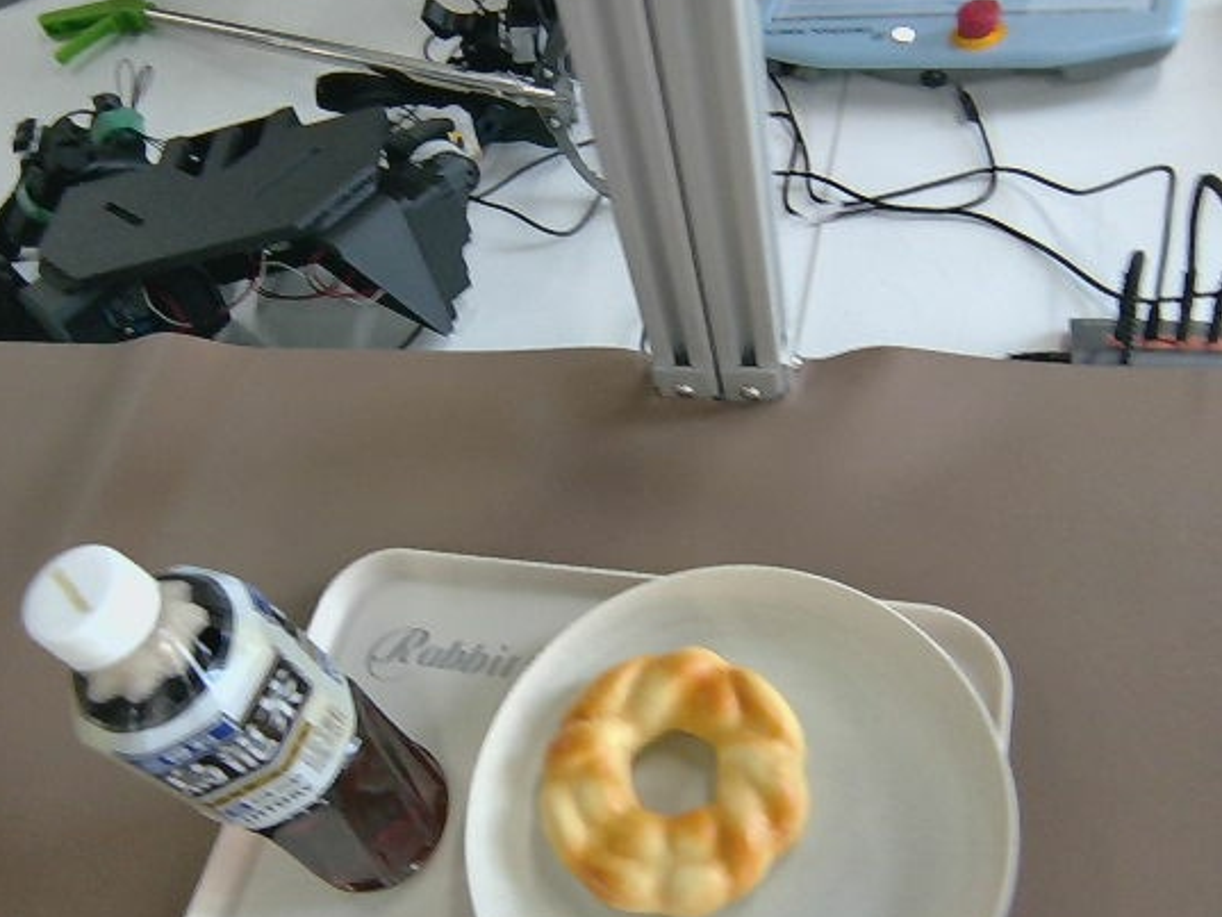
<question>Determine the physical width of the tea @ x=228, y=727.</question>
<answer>To fit around the tea @ x=228, y=727, the fingers should spread 6.1 centimetres.</answer>
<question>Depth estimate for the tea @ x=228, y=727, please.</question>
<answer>The distance from the camera to the tea @ x=228, y=727 is 30.1 centimetres.</answer>
